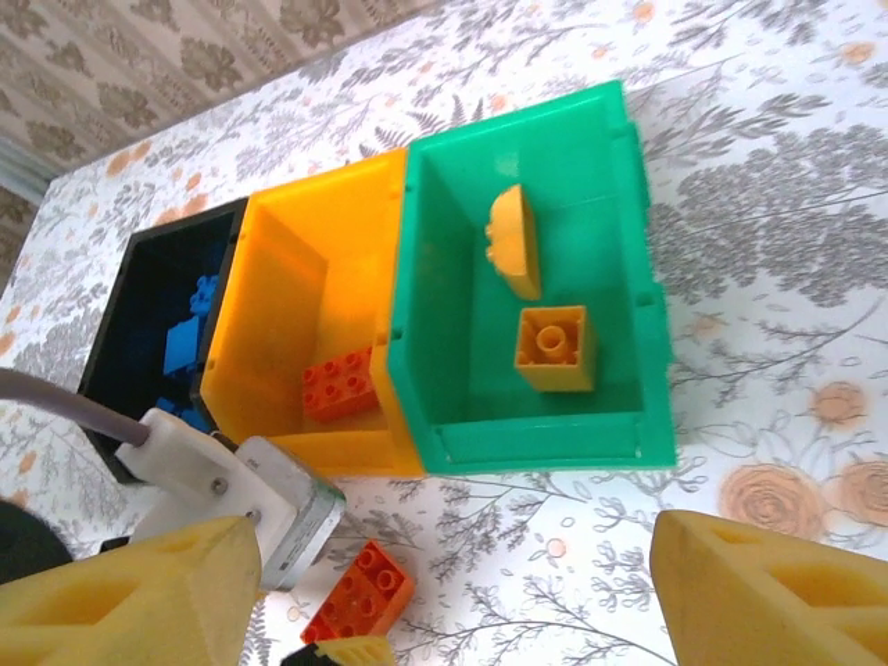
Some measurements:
How much reach is still needed along the approach axis to get level with the green bin @ column 527, row 444 (m)? Round it. Return JSON.
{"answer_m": 0.14}

Determine the left-right offset of the green bin @ column 527, row 444 from the fingertips. In m, please. Round it. Return JSON. Count left as positive.
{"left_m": -0.04}

So if I just push forward from here, do I pass within 0.05 m of the red-orange lego @ column 339, row 385? Return JSON.
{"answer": false}

